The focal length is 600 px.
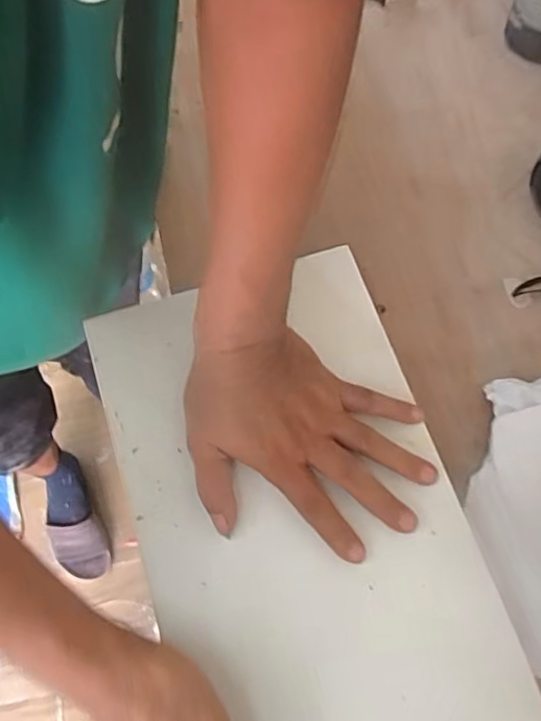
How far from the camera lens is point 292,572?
0.37 metres

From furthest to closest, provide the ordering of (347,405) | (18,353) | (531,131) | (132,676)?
(531,131), (18,353), (347,405), (132,676)

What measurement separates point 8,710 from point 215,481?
3.094 ft

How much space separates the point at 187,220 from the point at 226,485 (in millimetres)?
245

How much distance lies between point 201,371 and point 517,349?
0.779ft

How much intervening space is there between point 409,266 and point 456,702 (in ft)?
1.00

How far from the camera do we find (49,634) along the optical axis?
284 mm

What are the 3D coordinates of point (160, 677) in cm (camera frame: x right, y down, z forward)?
(-5.7, 16.3, 29.4)

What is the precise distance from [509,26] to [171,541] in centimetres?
53.0

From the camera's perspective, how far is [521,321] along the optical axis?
1.516 feet

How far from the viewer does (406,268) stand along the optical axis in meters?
0.47

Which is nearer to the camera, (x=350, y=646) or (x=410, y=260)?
(x=350, y=646)

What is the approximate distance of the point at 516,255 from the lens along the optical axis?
483 mm

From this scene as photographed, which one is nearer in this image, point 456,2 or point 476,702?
point 476,702

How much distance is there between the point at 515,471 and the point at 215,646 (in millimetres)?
226

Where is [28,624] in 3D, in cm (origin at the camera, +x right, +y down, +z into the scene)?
(-12.0, 13.1, 28.2)

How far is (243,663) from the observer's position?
1.147ft

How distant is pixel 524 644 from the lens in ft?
1.19

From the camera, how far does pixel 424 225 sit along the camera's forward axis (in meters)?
0.49

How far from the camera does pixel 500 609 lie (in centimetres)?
36.4

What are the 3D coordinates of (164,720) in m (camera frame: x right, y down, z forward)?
(-0.053, 0.181, 0.285)

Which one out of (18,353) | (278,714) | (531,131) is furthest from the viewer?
(531,131)

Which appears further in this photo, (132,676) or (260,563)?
(260,563)
